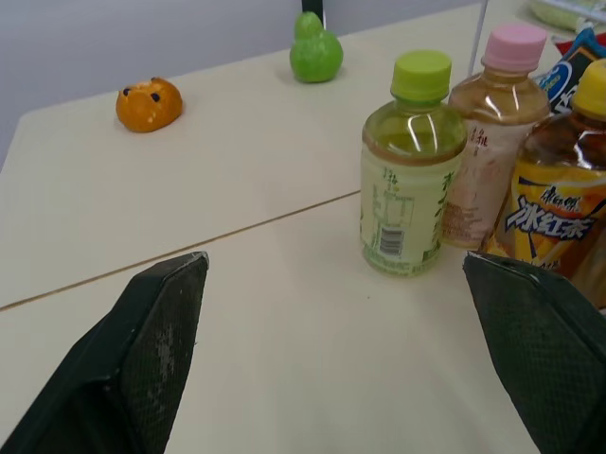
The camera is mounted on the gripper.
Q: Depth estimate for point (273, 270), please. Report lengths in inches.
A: 11.5 inches
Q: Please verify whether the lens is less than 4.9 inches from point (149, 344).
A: yes
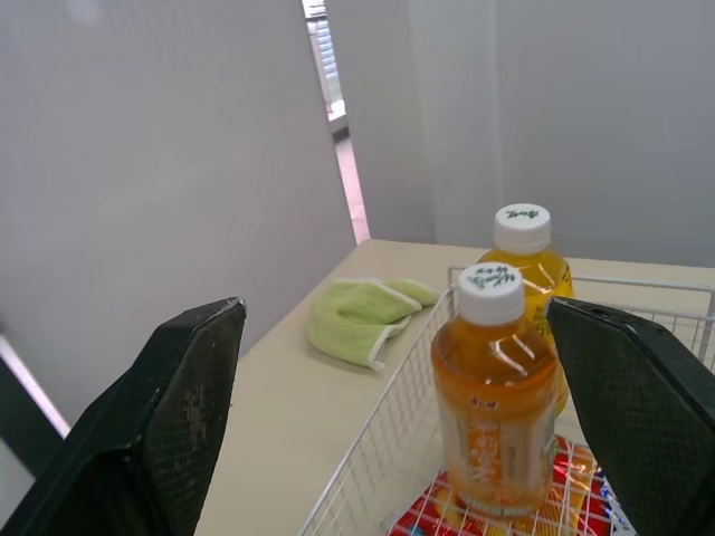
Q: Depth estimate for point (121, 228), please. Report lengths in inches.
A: 23.9 inches
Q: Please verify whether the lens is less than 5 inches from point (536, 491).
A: no
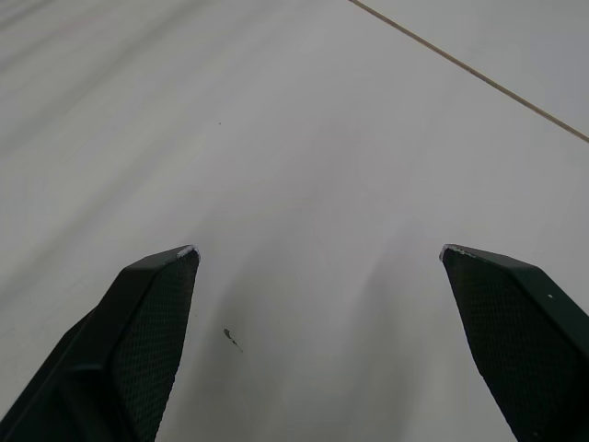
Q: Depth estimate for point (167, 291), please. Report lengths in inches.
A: 3.1 inches
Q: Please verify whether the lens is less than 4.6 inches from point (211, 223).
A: no
